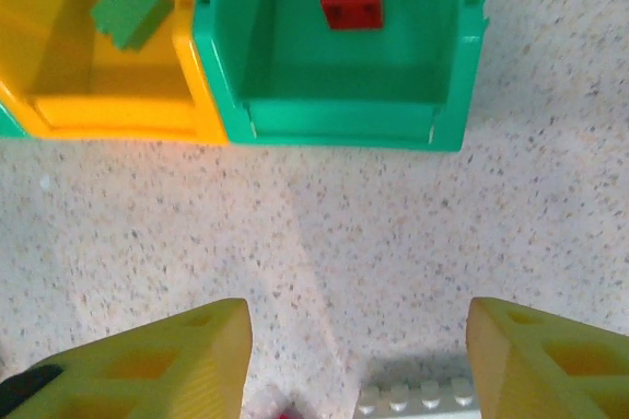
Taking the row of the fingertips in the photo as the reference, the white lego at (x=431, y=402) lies below it.
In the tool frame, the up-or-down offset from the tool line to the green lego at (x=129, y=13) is 3.8 cm up.
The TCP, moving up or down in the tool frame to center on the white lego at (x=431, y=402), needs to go 12.9 cm down.
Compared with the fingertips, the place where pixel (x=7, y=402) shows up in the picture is lower.
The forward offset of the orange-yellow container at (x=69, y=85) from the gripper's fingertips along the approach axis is 18.2 cm.
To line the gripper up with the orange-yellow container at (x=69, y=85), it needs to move 17.3 cm to the left.
